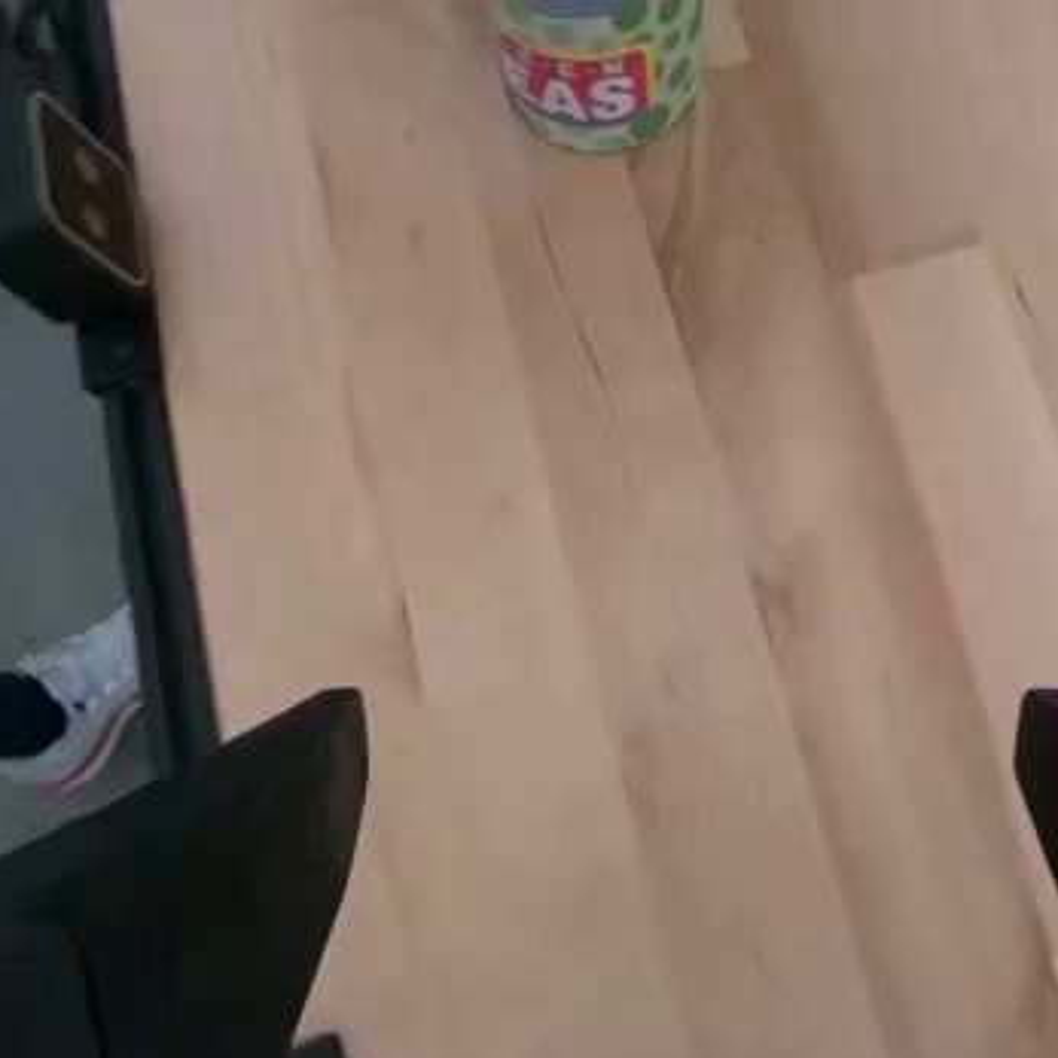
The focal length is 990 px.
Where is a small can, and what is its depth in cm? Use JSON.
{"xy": [599, 56], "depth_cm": 25.7}
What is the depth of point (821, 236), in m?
0.29
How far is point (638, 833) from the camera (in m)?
0.25
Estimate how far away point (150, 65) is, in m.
0.32
